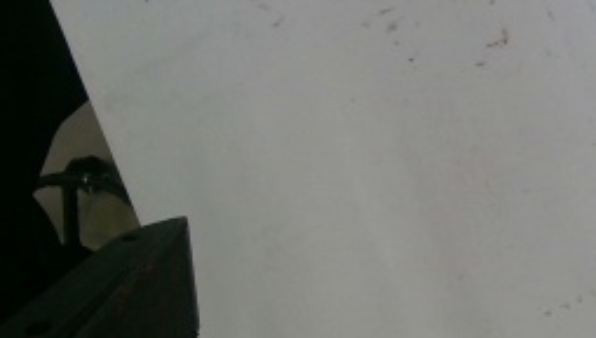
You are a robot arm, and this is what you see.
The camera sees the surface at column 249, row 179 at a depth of 31.4 cm.
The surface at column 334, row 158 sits 30.7 cm from the camera.
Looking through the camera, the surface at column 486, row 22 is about 30.0 cm away.
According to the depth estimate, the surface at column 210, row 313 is 31.2 cm from the camera.
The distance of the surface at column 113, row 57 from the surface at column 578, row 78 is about 28.0 cm.
